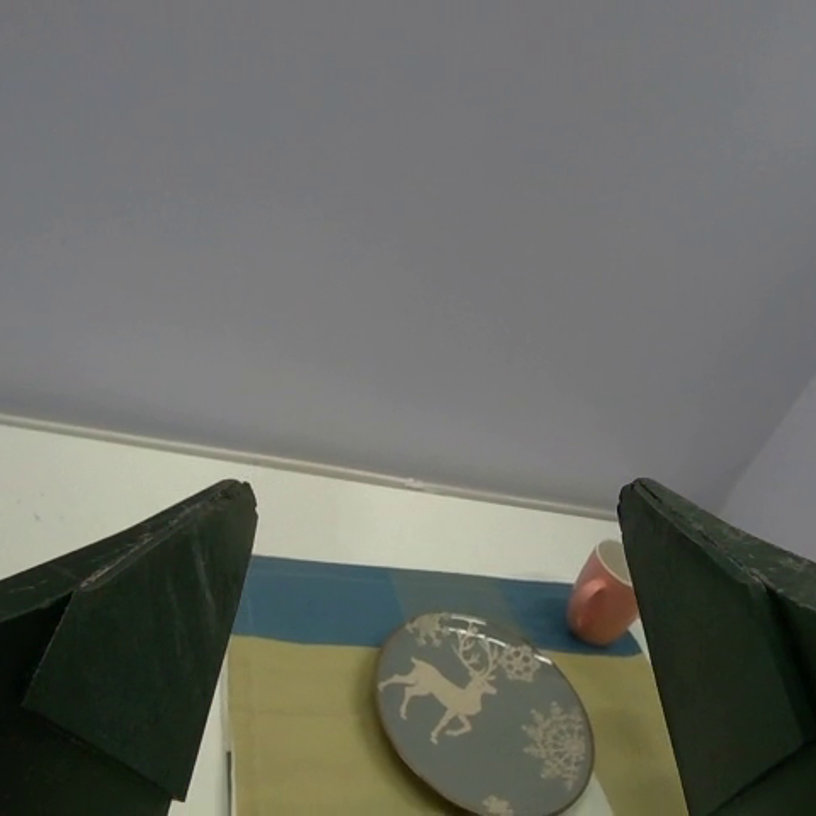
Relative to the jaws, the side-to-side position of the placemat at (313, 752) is 10.9 cm left.
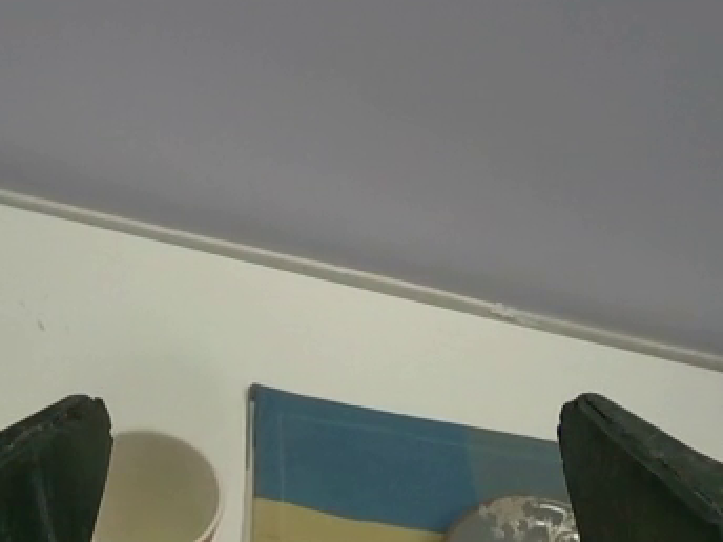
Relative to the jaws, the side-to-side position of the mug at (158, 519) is 11.3 cm left.
